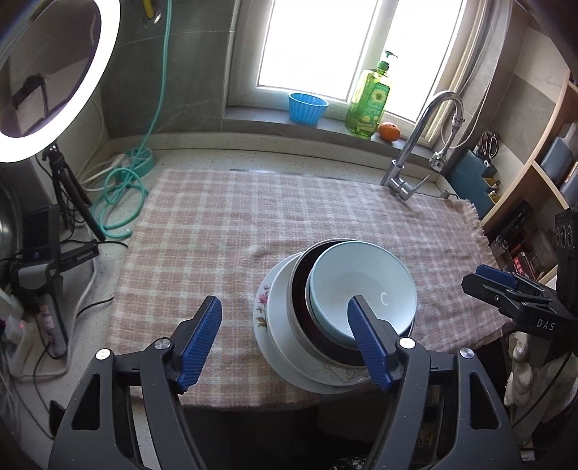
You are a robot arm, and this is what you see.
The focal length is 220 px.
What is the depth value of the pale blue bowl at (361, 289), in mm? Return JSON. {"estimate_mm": 209}
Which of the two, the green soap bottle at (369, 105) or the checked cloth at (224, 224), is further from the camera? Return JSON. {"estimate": "green soap bottle"}
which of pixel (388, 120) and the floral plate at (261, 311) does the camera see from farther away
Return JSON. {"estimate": "pixel (388, 120)"}
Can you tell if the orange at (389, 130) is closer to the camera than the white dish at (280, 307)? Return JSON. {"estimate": false}
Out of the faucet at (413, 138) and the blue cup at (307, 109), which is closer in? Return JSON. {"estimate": "faucet"}
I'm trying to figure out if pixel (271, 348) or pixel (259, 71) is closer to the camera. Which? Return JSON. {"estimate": "pixel (271, 348)"}
